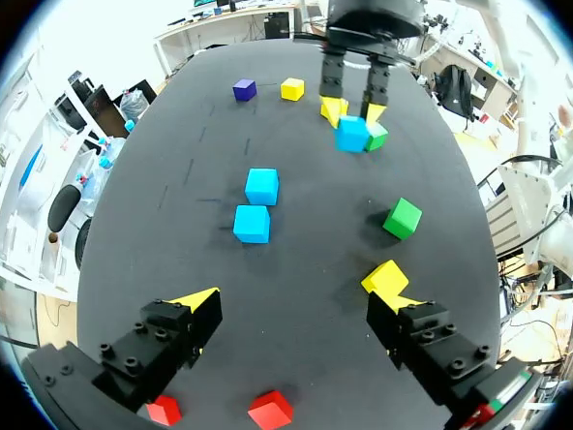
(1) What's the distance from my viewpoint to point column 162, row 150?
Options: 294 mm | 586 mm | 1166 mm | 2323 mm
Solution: 294 mm
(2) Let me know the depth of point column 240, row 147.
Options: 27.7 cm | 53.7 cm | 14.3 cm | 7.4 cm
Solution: 27.7 cm
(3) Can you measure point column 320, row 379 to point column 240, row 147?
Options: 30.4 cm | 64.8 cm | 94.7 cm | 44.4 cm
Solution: 30.4 cm
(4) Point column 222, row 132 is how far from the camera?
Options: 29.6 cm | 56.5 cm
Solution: 29.6 cm
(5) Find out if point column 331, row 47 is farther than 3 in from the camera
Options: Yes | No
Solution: Yes
